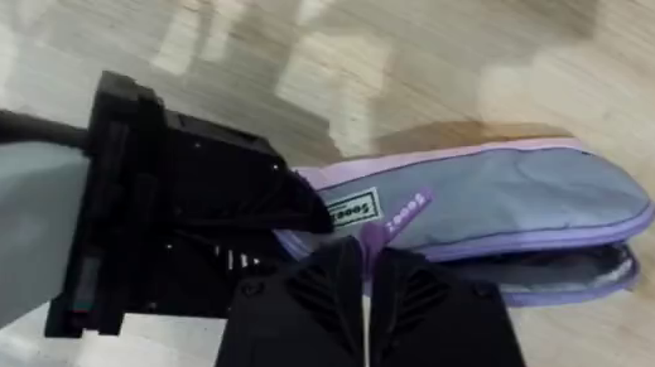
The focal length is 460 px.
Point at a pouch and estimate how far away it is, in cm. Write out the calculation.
Pixel: (538, 209)
Edge pixels: (277, 234), (653, 216)
Span in pixels = √((653 − 277)² + (234 − 216)²) = 376 px
Physical span ≈ 18.4 cm
Distance = focal length × physical span / span in pixels = 460 × 18.4 / 376 = 22.5 cm
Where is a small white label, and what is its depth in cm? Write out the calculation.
Pixel: (355, 208)
Edge pixels: (332, 216), (379, 202)
Span in pixels = √((379 − 332)² + (216 − 202)²) = 49 px
Physical span ≈ 2.5 cm
Distance = focal length × physical span / span in pixels = 460 × 2.5 / 49 = 23.5 cm
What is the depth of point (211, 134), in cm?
19.2
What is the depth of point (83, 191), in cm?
16.4
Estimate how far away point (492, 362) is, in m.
0.132
